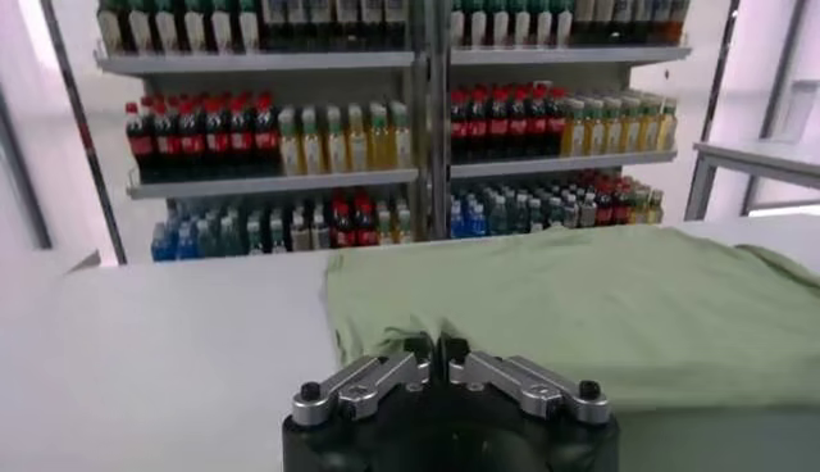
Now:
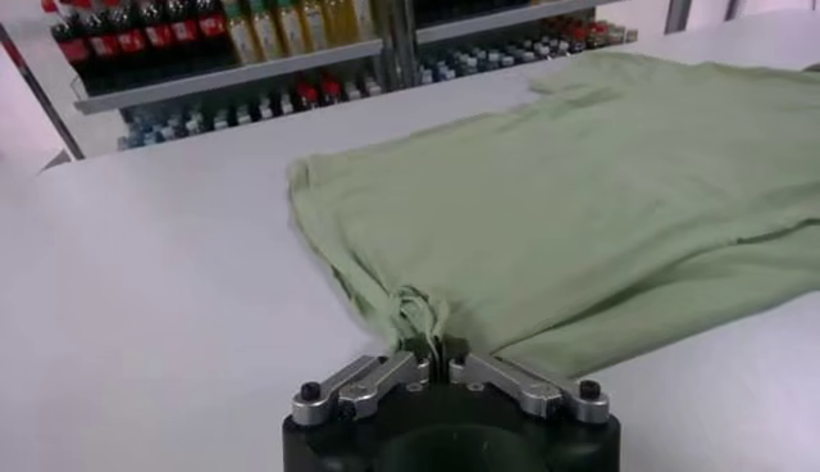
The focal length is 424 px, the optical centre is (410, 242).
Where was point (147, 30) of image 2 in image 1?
[208, 136]
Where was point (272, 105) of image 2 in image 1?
[305, 213]
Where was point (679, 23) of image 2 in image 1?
[703, 192]
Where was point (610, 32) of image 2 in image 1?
[636, 190]
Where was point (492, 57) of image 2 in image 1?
[520, 197]
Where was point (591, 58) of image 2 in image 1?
[616, 235]
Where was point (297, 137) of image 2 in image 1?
[316, 278]
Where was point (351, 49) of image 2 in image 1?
[388, 174]
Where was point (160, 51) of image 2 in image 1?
[215, 156]
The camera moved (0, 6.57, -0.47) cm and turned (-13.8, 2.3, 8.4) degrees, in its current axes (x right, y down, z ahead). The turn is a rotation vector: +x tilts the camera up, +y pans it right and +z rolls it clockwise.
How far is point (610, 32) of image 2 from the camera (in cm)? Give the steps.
In image 1: (636, 190)
Lens distortion: small
With the camera's turn undone = (636, 190) rotated by (13.8, -2.3, -8.4) degrees = (611, 50)
Disparity in y = 50 - 32 = 18 px
Pixels from centre = 50 - 242 = -192 px
Depth = (focal length * move down - pixels from centre * move ahead) / disparity = (424 * 6.57 - (-192) * (-0.47)) / 18 = (2785.68 - 90.24) / 18 = 2695.44 / 18 = 149.7 cm
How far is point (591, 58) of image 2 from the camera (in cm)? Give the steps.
In image 1: (616, 235)
Lens distortion: small
With the camera's turn undone = (616, 235) rotated by (13.8, -2.3, -8.4) degrees = (593, 102)
Disparity in y = 102 - 58 = 44 px
Pixels from centre = 102 - 242 = -140 px
Depth = (focal length * move down - pixels from centre * move ahead) / disparity = (424 * 6.57 - (-140) * (-0.47)) / 44 = (2785.68 - 65.8) / 44 = 2719.88 / 44 = 61.8 cm
